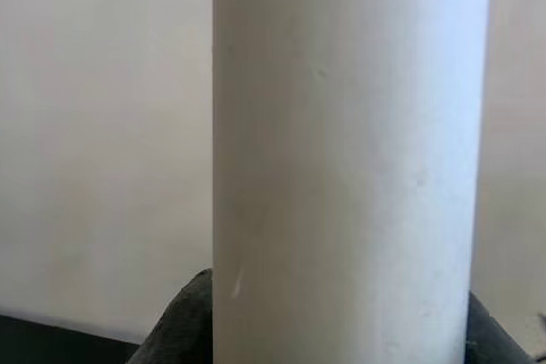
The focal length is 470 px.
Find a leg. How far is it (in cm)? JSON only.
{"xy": [346, 226], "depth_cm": 5.5}
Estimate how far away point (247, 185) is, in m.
0.058
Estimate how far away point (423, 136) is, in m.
0.056
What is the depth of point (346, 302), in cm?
5.6
